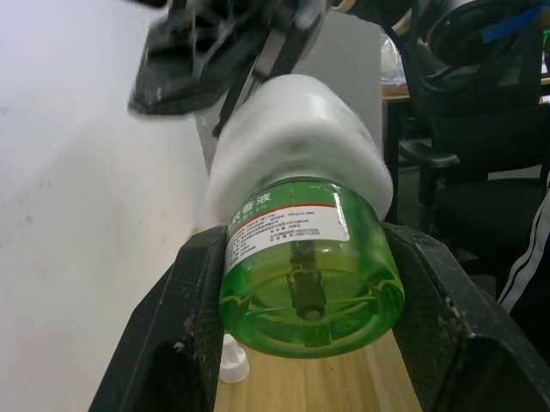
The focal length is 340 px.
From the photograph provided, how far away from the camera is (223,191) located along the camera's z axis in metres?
0.095

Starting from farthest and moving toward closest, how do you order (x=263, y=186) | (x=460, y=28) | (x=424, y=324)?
(x=460, y=28)
(x=263, y=186)
(x=424, y=324)

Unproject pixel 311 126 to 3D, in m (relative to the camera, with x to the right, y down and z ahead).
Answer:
(0.010, -0.019, 0.085)

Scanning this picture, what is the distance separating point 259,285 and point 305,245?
0.49 inches

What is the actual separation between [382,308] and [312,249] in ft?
0.072

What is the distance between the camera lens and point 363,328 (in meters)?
0.076

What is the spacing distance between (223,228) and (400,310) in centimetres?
4.6

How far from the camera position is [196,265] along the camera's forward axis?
7.0cm

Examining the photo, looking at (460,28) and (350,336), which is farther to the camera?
(460,28)

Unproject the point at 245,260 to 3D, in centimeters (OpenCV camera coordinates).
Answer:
(-0.5, 1.2, 7.0)

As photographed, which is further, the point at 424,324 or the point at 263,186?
the point at 263,186

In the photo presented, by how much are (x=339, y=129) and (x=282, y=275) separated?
42 millimetres

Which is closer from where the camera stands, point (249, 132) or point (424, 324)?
point (424, 324)

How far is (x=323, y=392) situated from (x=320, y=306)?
0.284 meters

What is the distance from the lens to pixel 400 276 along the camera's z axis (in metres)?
0.076

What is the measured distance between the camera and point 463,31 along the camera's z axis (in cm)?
24.2

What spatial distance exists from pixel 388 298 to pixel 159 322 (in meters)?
0.046

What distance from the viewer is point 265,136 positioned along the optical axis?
3.42 inches

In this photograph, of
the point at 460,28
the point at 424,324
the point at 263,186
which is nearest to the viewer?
the point at 424,324

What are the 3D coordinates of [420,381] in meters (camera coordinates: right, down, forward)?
(0.031, 0.037, 0.069)

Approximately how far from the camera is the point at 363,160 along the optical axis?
0.090m

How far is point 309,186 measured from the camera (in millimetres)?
78

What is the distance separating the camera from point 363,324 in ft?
0.248
